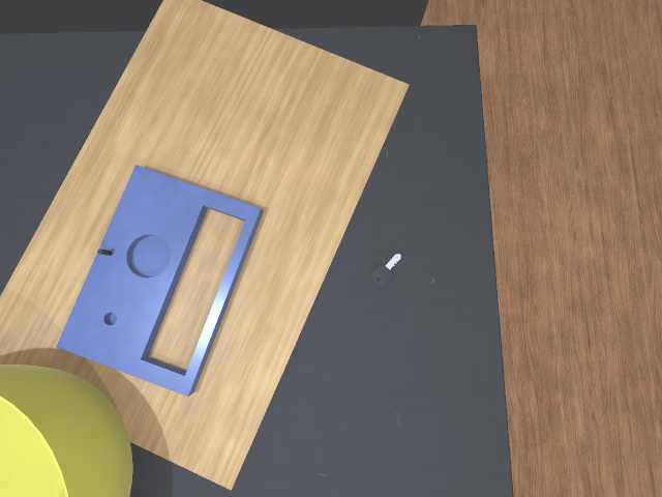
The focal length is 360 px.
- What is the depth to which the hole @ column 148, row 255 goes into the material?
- about 0.4 inches
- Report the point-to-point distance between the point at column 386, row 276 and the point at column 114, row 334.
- about 11.3 inches
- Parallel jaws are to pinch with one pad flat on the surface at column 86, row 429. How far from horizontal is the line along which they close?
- about 4 degrees
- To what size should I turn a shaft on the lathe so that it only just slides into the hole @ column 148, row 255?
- about 1.8 inches
